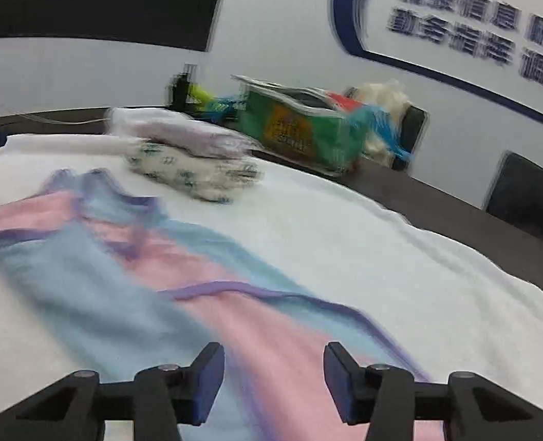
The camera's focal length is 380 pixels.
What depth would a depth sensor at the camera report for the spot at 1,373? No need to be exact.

0.2 metres.

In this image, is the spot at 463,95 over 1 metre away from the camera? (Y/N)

Y.

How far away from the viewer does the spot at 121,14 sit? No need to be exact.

2.0 metres.

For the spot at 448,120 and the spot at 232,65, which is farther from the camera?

The spot at 232,65.

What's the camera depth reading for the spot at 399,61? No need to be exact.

2.4 metres.

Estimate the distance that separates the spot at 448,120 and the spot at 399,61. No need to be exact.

0.5 metres.

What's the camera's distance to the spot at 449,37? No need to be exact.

2.2 metres.

